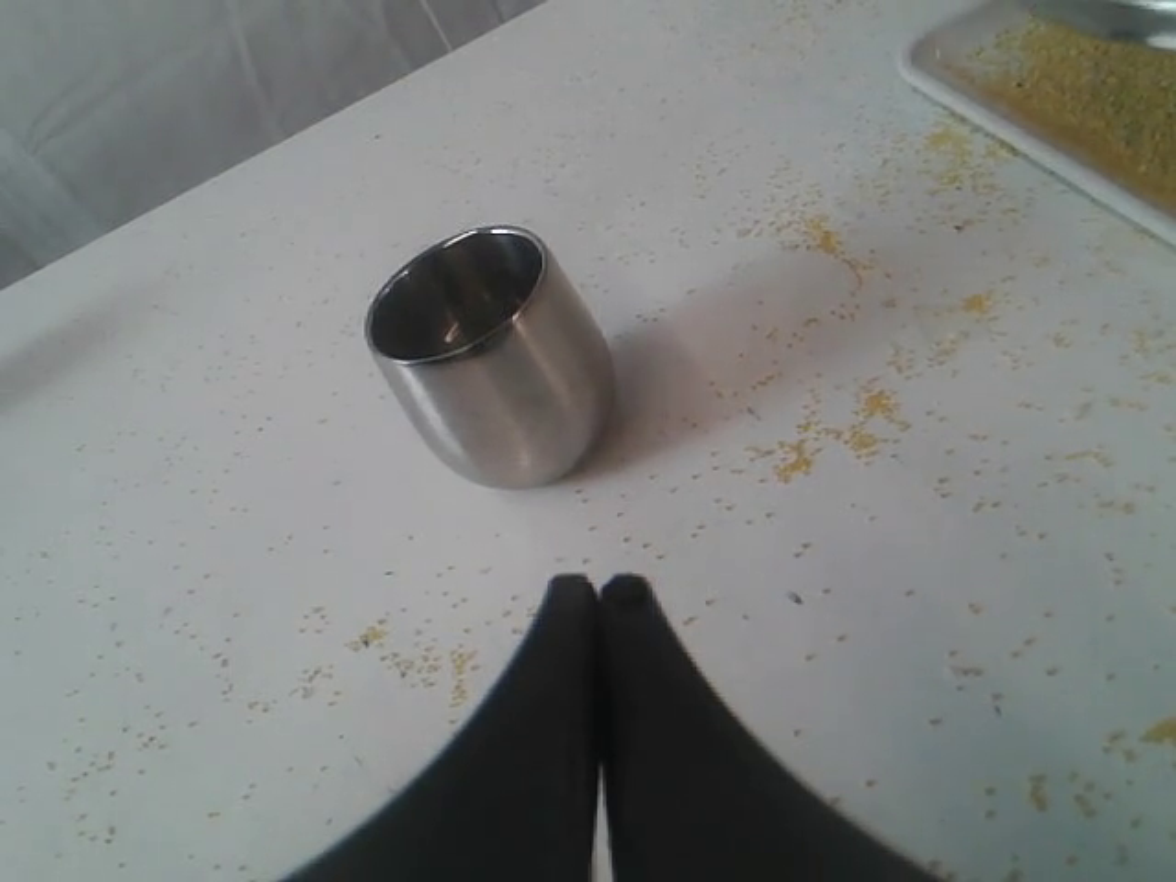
Estimate the camera's range to the small steel cup. No need to be exact. Spell it out. Twenty-eight centimetres.
I need the width of the small steel cup. No need to be exact. Spell it out. Seven centimetres.
